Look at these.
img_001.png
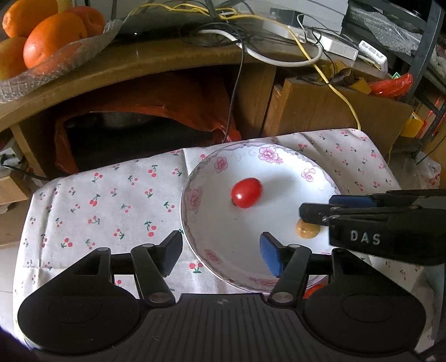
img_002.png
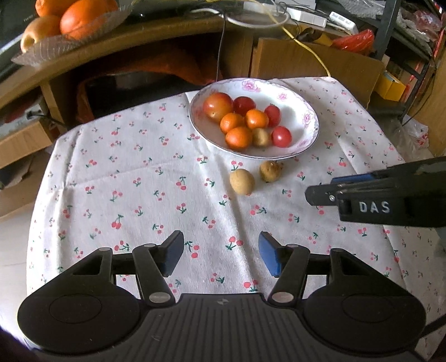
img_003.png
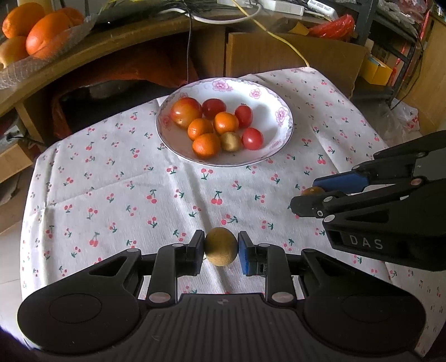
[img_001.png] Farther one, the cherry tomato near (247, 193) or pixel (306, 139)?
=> Pixel (306, 139).
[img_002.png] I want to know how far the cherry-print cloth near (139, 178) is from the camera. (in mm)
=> 237 millimeters.
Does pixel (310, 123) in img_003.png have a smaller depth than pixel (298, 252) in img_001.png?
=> No.
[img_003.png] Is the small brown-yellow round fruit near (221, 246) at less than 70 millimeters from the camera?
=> No.
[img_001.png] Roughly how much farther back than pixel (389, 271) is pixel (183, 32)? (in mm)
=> 54 millimeters.
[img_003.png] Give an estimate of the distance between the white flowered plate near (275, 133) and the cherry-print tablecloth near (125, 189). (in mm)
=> 203 millimeters.
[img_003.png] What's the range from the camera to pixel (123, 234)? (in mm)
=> 204 millimeters.
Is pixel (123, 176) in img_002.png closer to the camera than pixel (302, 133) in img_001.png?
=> Yes.
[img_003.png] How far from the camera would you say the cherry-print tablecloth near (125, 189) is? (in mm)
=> 233 millimeters.
